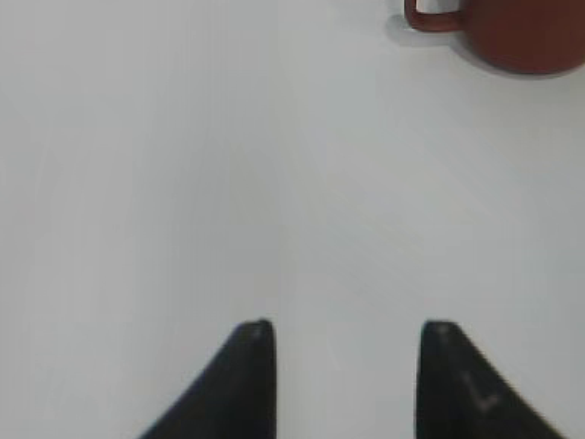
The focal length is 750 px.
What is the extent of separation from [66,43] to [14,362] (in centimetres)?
23.1

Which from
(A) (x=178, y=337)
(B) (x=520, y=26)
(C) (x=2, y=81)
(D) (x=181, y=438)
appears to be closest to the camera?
(D) (x=181, y=438)

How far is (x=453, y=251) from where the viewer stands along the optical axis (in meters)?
0.351

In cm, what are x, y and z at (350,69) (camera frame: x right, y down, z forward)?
(3.5, -9.0, 44.3)

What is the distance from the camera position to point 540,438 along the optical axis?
3.29 inches

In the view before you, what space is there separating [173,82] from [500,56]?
0.194 metres

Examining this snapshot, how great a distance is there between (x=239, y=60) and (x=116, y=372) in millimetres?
213

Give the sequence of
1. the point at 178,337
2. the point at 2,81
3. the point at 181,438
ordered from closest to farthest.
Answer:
the point at 181,438
the point at 178,337
the point at 2,81

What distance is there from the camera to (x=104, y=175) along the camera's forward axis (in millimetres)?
404

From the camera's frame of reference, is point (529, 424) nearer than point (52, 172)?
Yes

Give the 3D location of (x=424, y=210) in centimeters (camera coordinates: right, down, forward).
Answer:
(6.6, -0.5, 36.8)

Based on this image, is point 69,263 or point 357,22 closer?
point 69,263

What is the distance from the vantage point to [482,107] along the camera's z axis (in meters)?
0.412

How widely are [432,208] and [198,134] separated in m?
0.139

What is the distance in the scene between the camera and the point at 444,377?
0.319 feet

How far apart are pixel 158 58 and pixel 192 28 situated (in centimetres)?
3.5

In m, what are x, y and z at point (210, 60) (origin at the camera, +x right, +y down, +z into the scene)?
(-0.051, -0.099, 0.460)

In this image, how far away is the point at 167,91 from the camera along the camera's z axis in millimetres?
445

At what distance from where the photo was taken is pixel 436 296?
0.335 meters

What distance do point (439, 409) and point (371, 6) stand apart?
16.47 inches

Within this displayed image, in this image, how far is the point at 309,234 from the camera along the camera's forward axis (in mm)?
366

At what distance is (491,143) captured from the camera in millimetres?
393

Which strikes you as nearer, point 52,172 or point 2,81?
point 52,172
